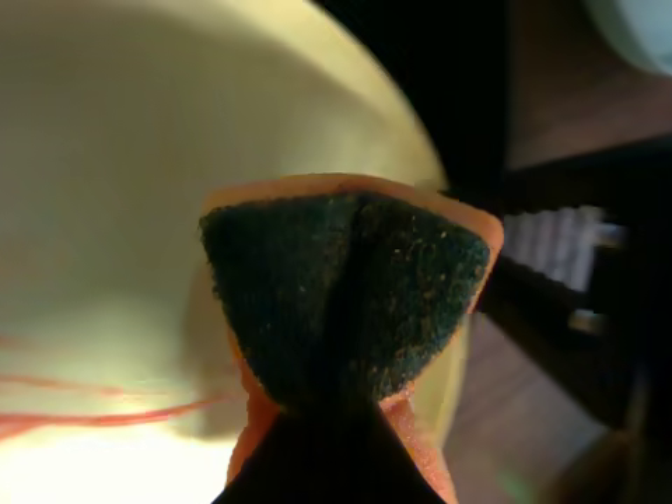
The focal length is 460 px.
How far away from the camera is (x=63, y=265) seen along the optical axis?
4.31 inches

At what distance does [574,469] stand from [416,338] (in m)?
0.250

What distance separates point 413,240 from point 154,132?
0.080 m

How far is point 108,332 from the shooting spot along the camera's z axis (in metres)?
0.116

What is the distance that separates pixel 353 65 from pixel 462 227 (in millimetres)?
85

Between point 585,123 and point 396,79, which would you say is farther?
point 585,123

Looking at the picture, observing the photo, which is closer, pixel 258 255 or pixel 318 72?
pixel 258 255

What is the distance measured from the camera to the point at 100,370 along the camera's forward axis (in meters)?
0.116

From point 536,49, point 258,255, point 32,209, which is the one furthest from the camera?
point 536,49

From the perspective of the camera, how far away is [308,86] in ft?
0.446

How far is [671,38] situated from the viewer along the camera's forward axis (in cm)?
24.6

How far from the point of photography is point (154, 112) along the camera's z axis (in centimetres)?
11.7

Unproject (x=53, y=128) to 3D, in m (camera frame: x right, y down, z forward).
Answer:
(-0.067, -0.029, 0.106)

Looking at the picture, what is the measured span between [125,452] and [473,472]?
0.528ft

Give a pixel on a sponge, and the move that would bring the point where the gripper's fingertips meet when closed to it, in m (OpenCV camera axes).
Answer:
[346,300], offset (0.004, -0.026, -0.022)

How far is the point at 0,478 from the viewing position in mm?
108

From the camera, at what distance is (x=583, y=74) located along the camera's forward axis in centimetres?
21.4

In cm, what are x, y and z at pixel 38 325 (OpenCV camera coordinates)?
(-7.2, 1.8, 10.8)
